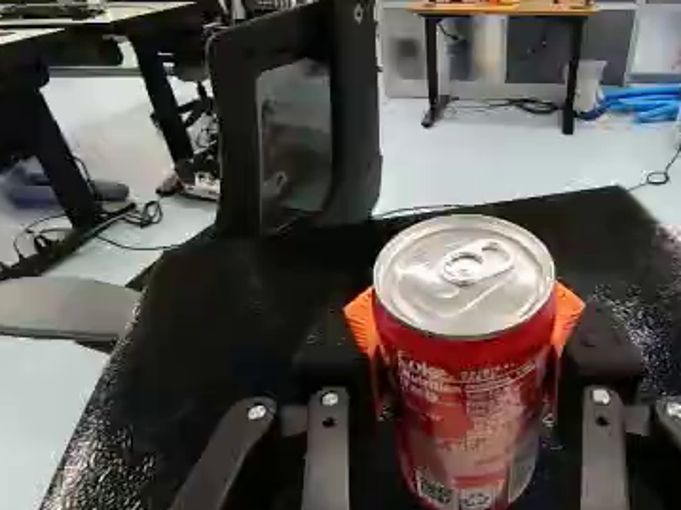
1. Estimate how far from the lens the point at (294, 127) is. [cm] Just the number.
59.9
2. Please report the distance between the lens and the point at (395, 156). [cm] Just the number.
258.5
3. Which is the more faraway one, the point at (355, 330) or the point at (78, 146)?
point at (78, 146)
4. Determine whether the point at (277, 169) is positioned at a distance of less than 40 cm from the camera.
No.
5. Who is nearer to the camera, the point at (469, 74) or the point at (181, 478)?
point at (181, 478)
6. How far apart are the point at (181, 478) and the point at (469, 74) in real space, point to point? [cm] Just the number.
328.3
